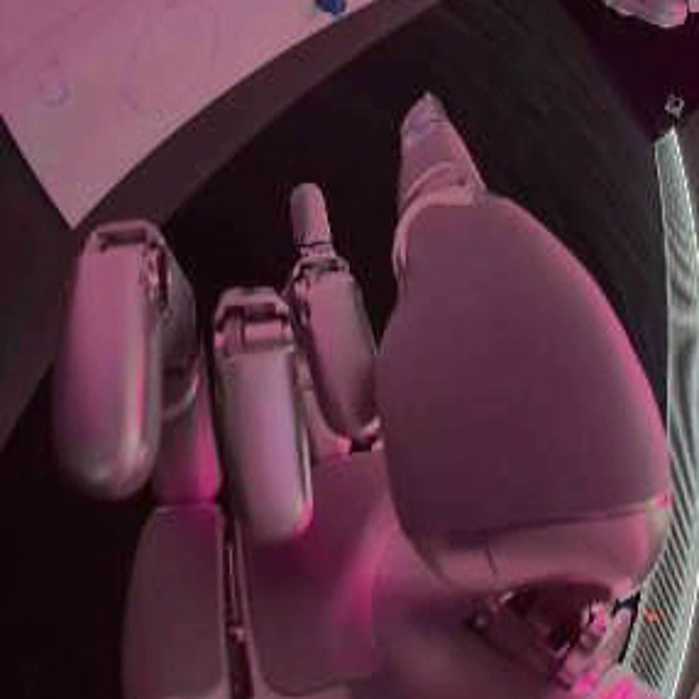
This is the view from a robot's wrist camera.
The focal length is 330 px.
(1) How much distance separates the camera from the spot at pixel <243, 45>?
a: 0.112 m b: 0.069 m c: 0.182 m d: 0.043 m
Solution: c
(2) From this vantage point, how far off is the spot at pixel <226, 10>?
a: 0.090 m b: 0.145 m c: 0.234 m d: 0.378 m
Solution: b
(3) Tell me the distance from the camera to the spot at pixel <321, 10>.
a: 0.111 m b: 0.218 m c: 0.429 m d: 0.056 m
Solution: b
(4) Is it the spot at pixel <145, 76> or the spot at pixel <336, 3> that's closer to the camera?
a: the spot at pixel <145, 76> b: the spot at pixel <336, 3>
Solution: a
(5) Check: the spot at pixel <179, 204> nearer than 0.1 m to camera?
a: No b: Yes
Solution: a
